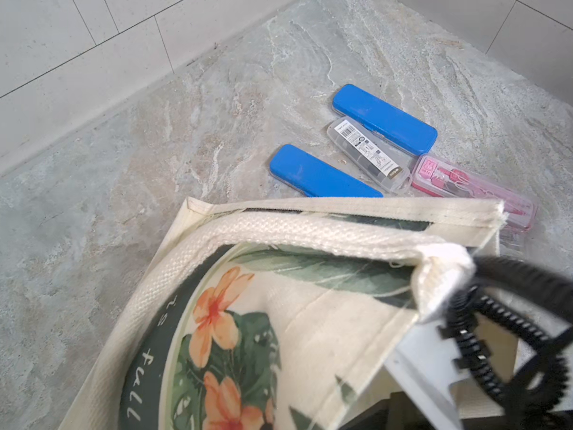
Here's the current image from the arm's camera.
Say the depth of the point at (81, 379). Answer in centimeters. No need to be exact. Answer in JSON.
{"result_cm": 32}
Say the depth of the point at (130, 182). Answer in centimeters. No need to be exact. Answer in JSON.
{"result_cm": 45}
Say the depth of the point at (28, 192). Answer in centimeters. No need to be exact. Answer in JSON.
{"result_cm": 44}
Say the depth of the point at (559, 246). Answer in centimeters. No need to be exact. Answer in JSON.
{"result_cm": 41}
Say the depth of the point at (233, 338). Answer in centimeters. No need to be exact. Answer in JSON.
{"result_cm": 12}
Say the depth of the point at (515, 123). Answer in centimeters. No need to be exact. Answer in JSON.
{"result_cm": 51}
